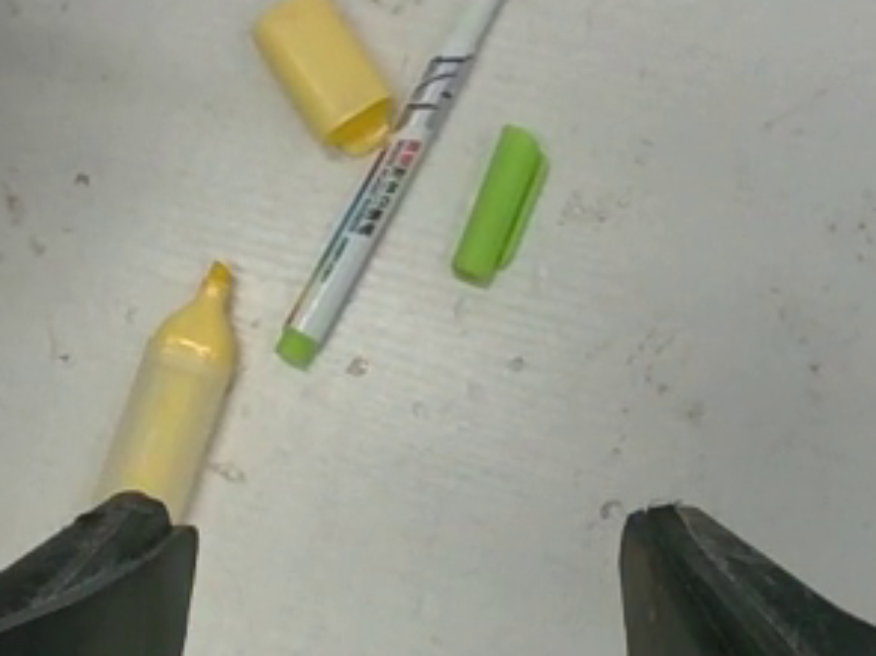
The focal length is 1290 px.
Operator: Hauling the green cap @ (500, 200) over to the yellow cap @ (322, 63), which side of the green cap @ (500, 200) is the trailing side, right or left?
Robot: Right.
Operator: To bring the green cap @ (500, 200) into the middle of the view after focusing on the yellow cap @ (322, 63), should I tell the operator to pan left or right?
Robot: Right.
